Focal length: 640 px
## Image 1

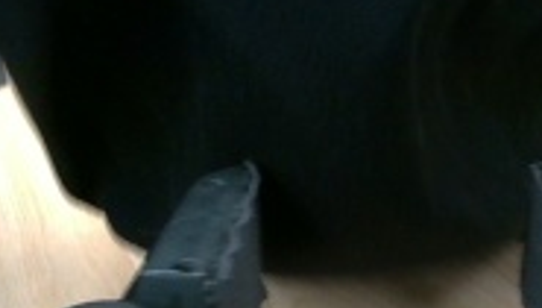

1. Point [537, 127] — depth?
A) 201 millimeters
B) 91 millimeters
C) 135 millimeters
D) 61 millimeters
C) 135 millimeters
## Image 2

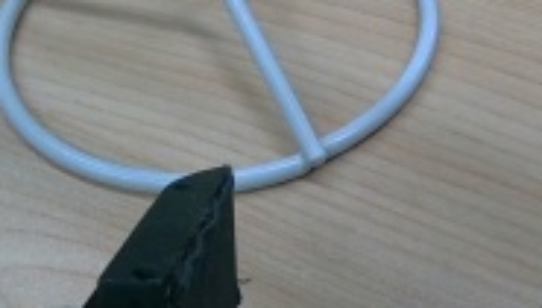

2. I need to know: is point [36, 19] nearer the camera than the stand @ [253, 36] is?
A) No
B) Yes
A) No
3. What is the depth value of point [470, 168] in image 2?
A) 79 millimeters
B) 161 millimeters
B) 161 millimeters
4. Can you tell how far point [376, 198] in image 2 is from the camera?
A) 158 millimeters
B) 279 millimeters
A) 158 millimeters
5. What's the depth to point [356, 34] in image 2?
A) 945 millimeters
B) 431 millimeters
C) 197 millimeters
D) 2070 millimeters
C) 197 millimeters
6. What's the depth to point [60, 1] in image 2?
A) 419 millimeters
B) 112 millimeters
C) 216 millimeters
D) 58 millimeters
C) 216 millimeters
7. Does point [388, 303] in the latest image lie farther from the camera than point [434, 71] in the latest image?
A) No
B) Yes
A) No
